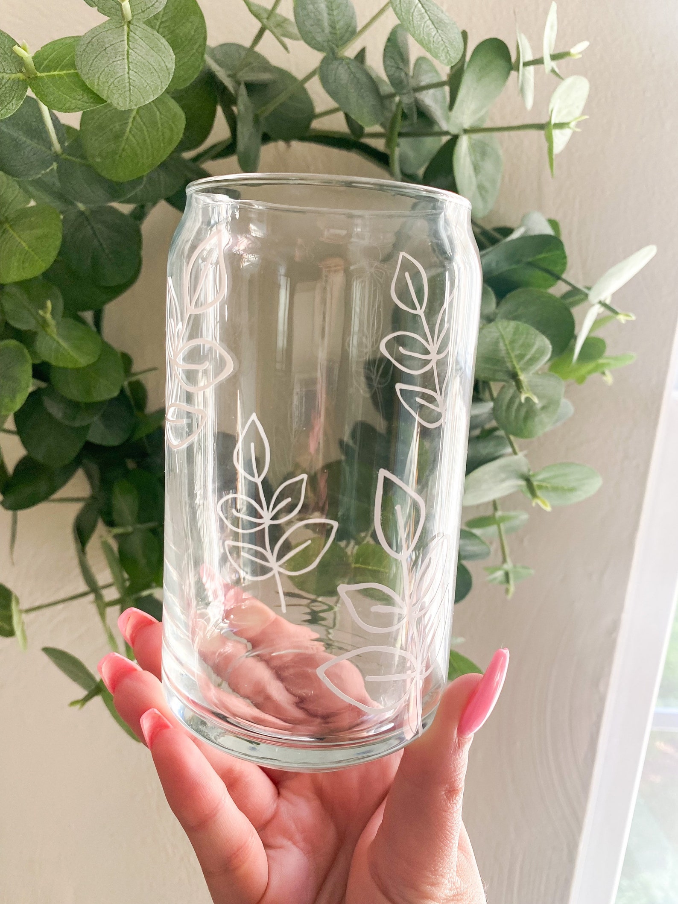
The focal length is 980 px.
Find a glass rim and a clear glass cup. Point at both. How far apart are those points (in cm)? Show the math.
Glass rim: pixel (325, 181), depth: about 22.8 cm
Clear glass cup: pixel (317, 459), depth: about 24.5 cm
Difference in the image plane: about 6.5 cm
Depth difference = 24.5 - 22.8 = 1.7 cm
Total distance = sqrt(difference in the image plane^2 + depth difference^2) = sqrt(6.5^2 + 1.7^2) = 6.7 cm
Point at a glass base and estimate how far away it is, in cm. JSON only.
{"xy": [279, 748], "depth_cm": 24.6}
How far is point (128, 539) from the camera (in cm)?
35.0
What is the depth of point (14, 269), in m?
0.272
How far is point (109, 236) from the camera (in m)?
0.298
